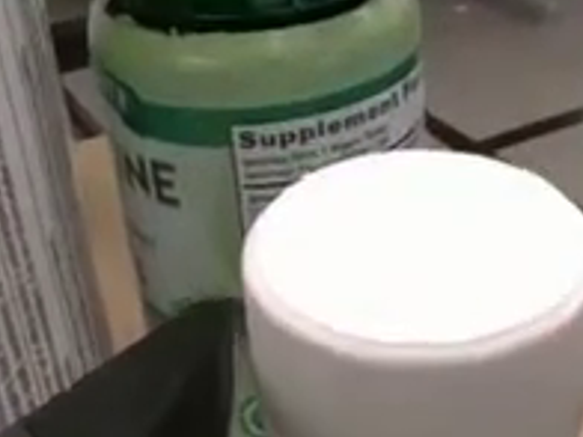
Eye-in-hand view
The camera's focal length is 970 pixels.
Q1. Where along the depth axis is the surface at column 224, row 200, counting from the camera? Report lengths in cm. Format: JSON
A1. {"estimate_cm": 12.9}

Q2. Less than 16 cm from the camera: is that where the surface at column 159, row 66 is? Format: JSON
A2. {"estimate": true}

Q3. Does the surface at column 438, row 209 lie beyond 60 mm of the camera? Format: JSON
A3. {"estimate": true}

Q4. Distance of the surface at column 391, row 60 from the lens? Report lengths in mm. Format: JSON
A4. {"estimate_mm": 128}

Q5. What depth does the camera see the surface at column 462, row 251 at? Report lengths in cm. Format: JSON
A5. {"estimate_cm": 8.6}

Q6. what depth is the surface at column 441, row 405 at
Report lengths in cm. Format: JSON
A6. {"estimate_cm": 7.9}

